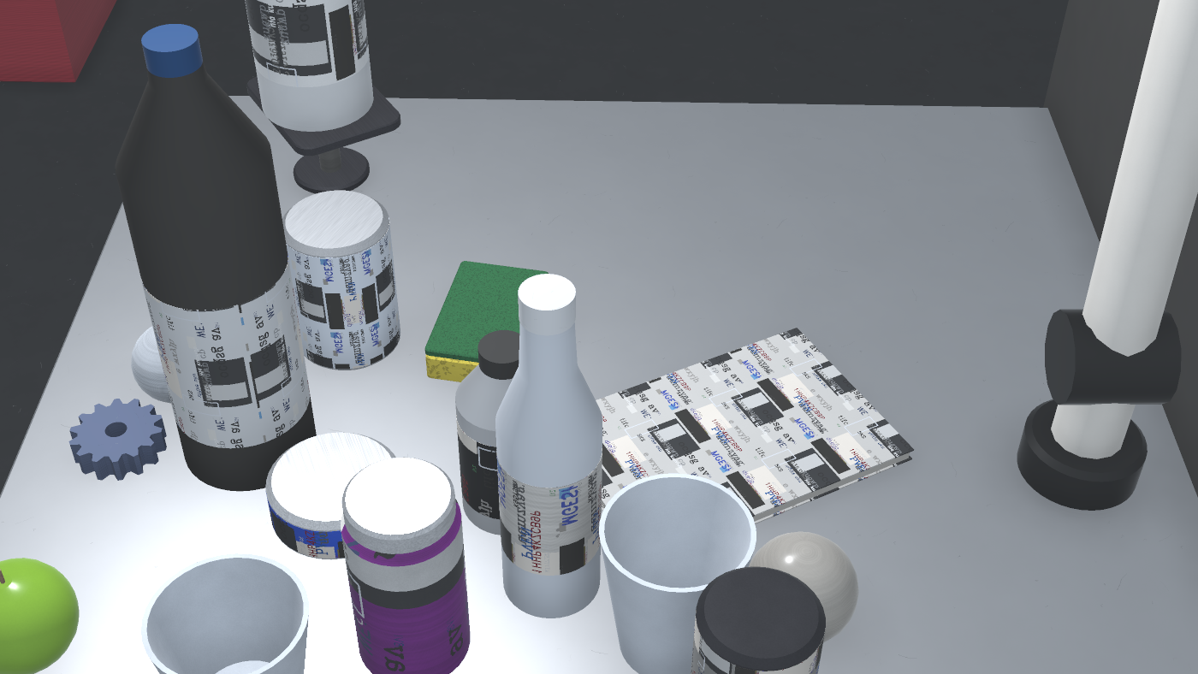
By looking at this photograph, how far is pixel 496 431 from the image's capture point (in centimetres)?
84.6

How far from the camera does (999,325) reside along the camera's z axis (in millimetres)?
1128

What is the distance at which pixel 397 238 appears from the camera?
1201mm

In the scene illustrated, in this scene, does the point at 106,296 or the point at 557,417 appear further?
the point at 106,296

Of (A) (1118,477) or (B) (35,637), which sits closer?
(B) (35,637)

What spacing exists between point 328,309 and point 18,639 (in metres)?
0.303

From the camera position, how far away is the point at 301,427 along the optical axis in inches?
39.17

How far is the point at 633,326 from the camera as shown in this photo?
1.124m

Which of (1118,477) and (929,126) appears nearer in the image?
(1118,477)

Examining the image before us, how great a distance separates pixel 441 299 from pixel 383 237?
0.123m

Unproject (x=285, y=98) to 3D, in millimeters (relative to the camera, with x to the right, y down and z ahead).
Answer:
(-240, -182, 1166)

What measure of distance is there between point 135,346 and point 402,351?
18.5 centimetres

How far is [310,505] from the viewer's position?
3.084 feet

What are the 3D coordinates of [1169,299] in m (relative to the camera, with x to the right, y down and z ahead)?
(0.395, -0.026, 1.055)

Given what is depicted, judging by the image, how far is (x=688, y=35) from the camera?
2.996 metres

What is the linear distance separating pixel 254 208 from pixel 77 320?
32.2cm

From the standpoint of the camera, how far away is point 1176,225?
2.840ft
